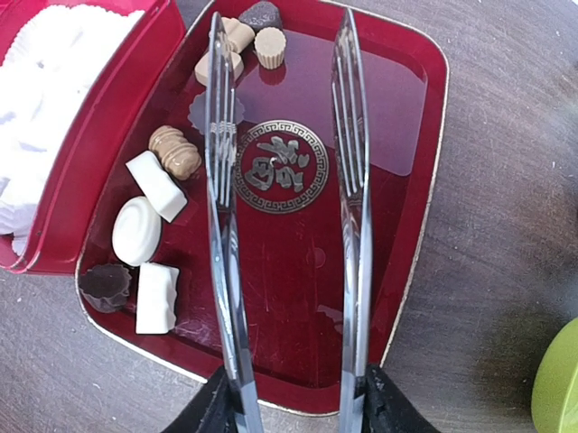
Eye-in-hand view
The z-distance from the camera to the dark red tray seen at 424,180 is 0.15 m.
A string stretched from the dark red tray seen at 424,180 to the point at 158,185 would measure 0.14 m.
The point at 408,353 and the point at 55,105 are 0.28 m apart.
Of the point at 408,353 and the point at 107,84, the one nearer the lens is the point at 107,84.
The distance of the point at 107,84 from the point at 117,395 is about 0.18 m.
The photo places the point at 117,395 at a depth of 0.14 m.
